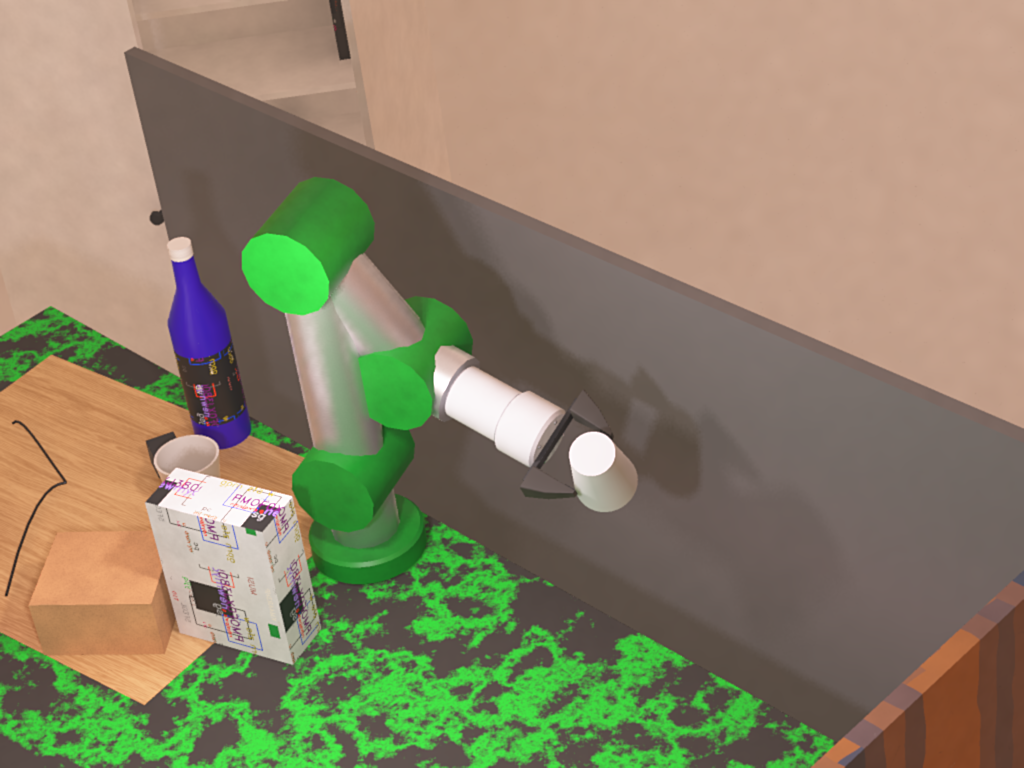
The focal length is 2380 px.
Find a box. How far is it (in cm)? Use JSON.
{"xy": [103, 595], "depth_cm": 279.7}
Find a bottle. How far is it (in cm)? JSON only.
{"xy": [205, 354], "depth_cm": 304.1}
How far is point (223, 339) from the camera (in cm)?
304.8
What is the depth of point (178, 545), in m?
2.75
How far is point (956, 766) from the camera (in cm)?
197.4
